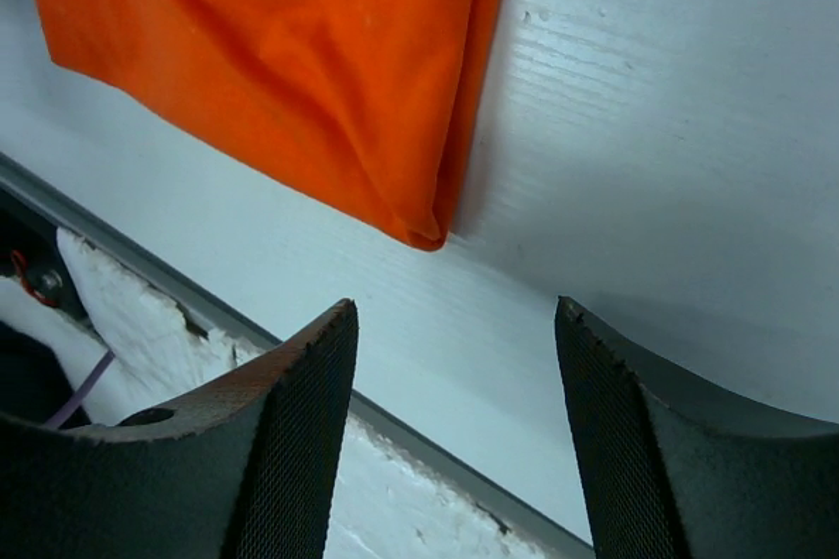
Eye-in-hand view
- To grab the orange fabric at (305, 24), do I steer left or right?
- Left, as far as I can tell.
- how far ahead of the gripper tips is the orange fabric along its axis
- That'd be 5.8 centimetres.
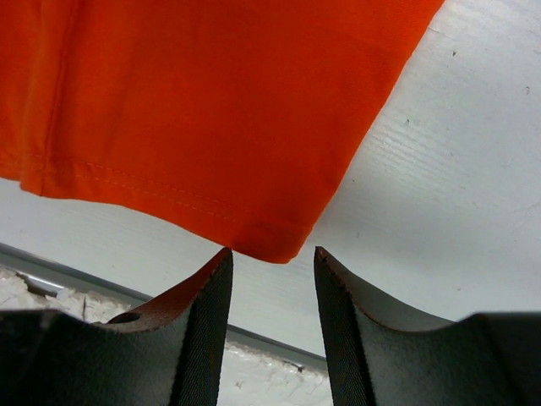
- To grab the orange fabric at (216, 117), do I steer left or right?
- Left, as far as I can tell.
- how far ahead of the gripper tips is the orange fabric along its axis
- That'd be 4.1 centimetres.
